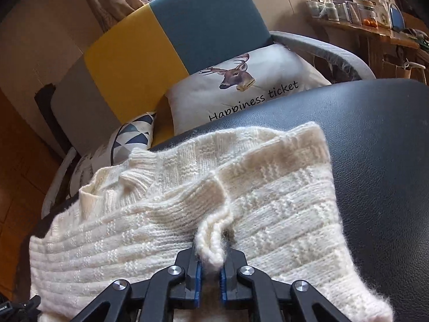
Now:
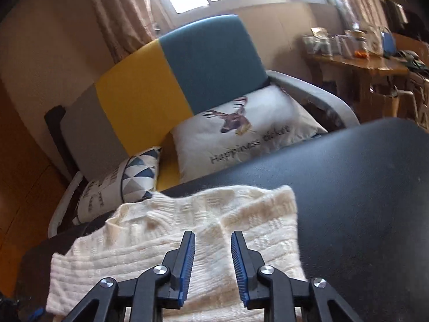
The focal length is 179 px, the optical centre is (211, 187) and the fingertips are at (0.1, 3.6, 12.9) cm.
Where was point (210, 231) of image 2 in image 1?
[202, 192]
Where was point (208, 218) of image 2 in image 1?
[200, 174]
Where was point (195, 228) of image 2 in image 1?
[181, 188]
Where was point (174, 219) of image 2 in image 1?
[155, 178]
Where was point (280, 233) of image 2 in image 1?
[312, 190]
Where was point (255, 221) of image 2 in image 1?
[271, 173]
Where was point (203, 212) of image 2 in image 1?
[193, 165]
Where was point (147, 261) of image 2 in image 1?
[115, 238]
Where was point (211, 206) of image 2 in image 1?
[204, 156]
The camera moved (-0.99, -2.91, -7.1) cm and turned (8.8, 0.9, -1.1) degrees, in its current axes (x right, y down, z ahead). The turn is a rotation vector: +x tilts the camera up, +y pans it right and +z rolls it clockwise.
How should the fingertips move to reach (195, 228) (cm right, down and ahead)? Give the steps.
Same point in image 1: (181, 188)
Lens distortion: small
With the camera's turn undone = (181, 188) rotated by (-8.8, -0.9, 1.1) degrees = (177, 215)
Parallax in x = 177 - 195 = -18 px
Pixels from centre = 177 - 211 = -34 px
Depth = (focal length * move right - pixels from centre * move ahead) / parallax = (179 * (-0.99) - (-34) * (-7.1)) / (-18) = (-177.21 - 241.4) / (-18) = -418.61 / (-18) = 23.3 cm
Right of the camera = (x - centre x) * depth / focal length = (195 - 211) * 23.3 / 179 = -2.1 cm
Down from the camera = (y - centre y) * depth / focal length = (228 - 187) * 23.3 / 179 = 5.3 cm
From the fingertips = (right, down, depth) - fingertips = (-2.1, 5.3, 23.3) - (0.1, 3.6, 12.9) = (-2.2, 1.7, 10.4) cm
Between the fingers? no
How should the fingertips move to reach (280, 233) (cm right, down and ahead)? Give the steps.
Same point in image 1: (312, 190)
Lens distortion: large, but it mostly cancels out here
With the camera's turn undone = (312, 190) rotated by (-8.8, -0.9, 1.1) degrees = (309, 220)
Parallax in x = 309 - 280 = 29 px
Pixels from centre = 309 - 211 = 98 px
Depth = (focal length * move right - pixels from centre * move ahead) / parallax = (179 * (-0.99) - 98 * (-7.1)) / 29 = (-177.21 - (-695.8)) / 29 = 518.59 / 29 = 17.9 cm
Right of the camera: about 7.5 cm
Down from the camera: about 4.9 cm
From the fingertips = (right, down, depth) - fingertips = (7.5, 4.9, 17.9) - (0.1, 3.6, 12.9) = (7.4, 1.3, 5.0) cm
Between the fingers? no
